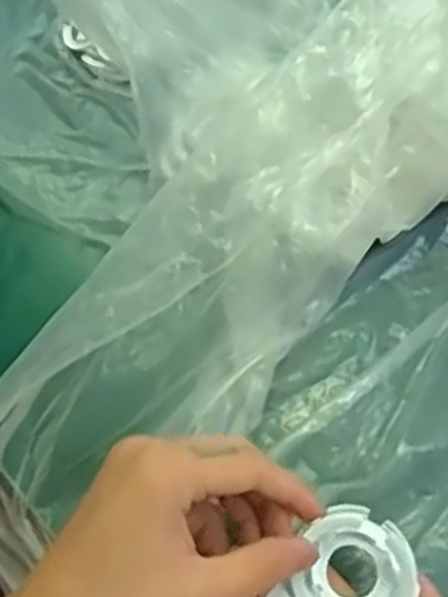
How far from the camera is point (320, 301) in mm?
433

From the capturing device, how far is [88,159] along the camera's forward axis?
497 millimetres

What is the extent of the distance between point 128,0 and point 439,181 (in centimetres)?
20.9

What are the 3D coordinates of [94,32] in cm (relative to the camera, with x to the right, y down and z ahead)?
(-7.6, -15.6, 45.0)

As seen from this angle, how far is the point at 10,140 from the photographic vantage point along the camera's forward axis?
49.6cm

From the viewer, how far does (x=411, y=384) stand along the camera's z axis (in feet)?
1.401

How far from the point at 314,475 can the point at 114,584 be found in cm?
14.2

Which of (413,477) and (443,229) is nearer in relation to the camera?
(413,477)

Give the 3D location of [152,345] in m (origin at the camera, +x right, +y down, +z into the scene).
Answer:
(-0.036, 0.023, 0.409)

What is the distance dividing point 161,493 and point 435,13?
27.2 cm

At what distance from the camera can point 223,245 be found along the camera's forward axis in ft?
1.338

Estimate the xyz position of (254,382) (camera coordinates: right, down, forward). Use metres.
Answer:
(0.015, 0.041, 0.411)

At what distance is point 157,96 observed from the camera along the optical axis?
46.6cm

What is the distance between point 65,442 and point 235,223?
14.0 centimetres

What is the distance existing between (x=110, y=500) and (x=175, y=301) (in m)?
0.125

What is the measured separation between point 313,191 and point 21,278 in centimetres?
18.4

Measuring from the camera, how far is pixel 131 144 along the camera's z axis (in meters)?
0.510

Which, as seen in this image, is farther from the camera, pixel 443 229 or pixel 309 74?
pixel 443 229

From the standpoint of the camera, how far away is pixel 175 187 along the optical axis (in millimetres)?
421

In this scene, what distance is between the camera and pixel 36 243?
482mm
